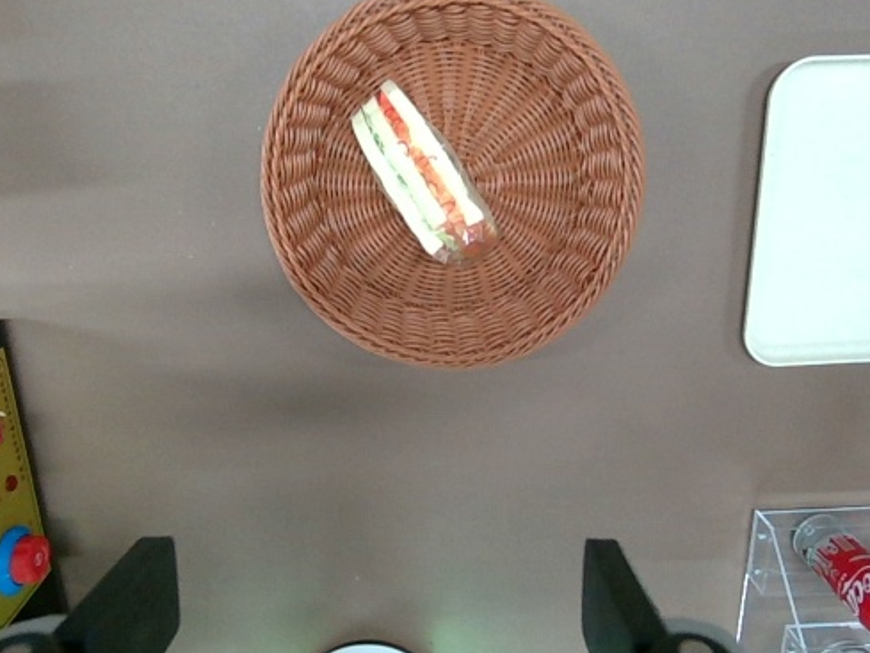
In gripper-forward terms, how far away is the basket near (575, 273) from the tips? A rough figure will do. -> I'd say 42 cm.
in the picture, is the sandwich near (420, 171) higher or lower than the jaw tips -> In the picture, the sandwich near (420, 171) appears higher than the jaw tips.
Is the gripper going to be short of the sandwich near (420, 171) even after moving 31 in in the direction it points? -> Nope
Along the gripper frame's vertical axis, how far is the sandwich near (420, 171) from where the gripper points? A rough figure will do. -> Move the gripper 11 cm up.
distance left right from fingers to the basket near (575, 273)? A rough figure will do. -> Around 13 cm right.
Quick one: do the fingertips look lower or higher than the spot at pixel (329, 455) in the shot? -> The fingertips are lower in the shot.
